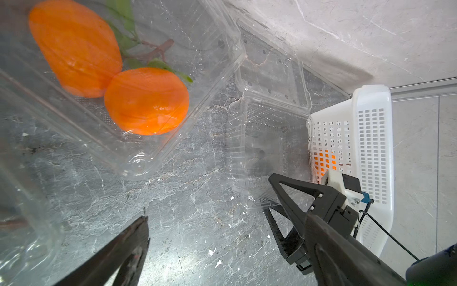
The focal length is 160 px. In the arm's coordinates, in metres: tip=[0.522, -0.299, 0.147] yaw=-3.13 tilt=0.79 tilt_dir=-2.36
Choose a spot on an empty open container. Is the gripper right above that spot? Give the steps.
Empty open container: pixel (272, 138)
Spot straight below the gripper: (168, 185)
Gap right in the picture ~ 0.190 m
Gap up in the picture ~ 0.058 m
Picture right, in the arm's axes = (cos(yaw), sin(yaw)) = (cos(-3.13), sin(-3.13)) = (-1.000, -0.012)
Picture up, in the arm's axes = (-sin(yaw), cos(yaw)) = (0.012, -1.000)
Move = gap right * picture right + gap up * picture up = 0.190 * (-1.000, -0.012) + 0.058 * (0.012, -1.000) = (-0.189, -0.060) m
Goal = tip + move = (0.522, -0.299) + (-0.189, -0.060) = (0.333, -0.359) m
Distance to move = sqrt((-0.189)**2 + (-0.060)**2) = 0.198 m
Lined up (within 0.02 m)? 0.198 >= 0.02, so no
